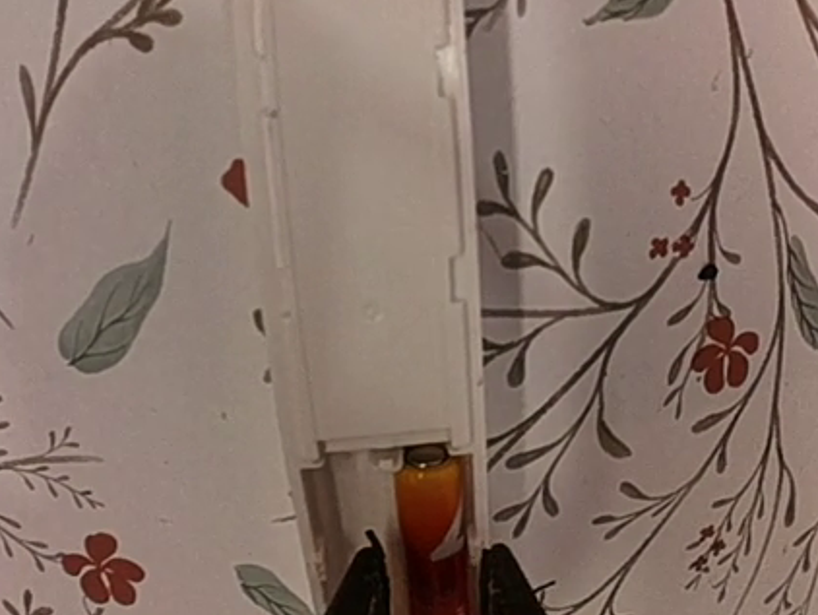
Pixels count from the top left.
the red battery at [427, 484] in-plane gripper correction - left by 0.1 centimetres, up by 1.8 centimetres
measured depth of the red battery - 8.8 centimetres
